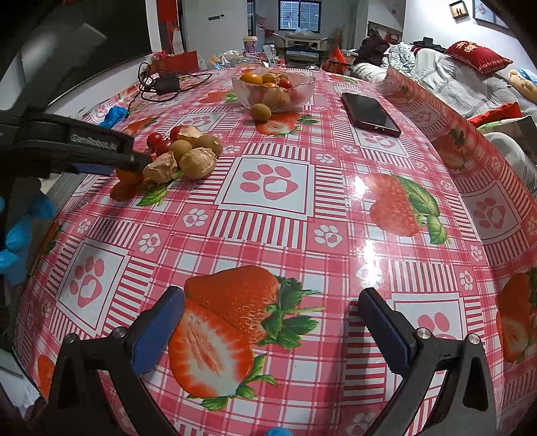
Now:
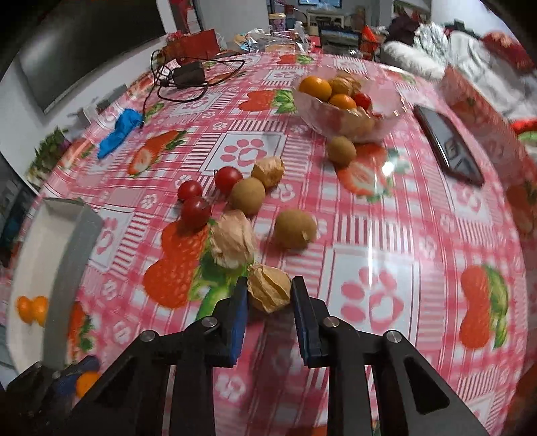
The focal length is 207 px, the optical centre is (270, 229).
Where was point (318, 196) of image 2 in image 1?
[238, 136]
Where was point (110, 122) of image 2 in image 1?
[100, 117]
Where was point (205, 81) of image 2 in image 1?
[179, 89]
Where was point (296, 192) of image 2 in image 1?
[224, 136]
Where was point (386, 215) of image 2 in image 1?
[288, 142]
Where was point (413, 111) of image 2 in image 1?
[341, 97]
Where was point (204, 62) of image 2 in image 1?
[181, 76]
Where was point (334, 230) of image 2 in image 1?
[244, 149]
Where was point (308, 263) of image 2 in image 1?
[222, 164]
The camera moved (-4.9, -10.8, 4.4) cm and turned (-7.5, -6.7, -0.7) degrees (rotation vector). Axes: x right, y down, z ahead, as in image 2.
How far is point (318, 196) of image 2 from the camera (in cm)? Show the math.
Match in image 1: (238, 136)
Lens distortion: too large to triangulate
Estimated depth ≈ 16.2 cm
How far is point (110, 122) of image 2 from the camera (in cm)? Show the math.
Match in image 1: (100, 117)
Lens distortion: too large to triangulate
Estimated depth ≈ 30.6 cm
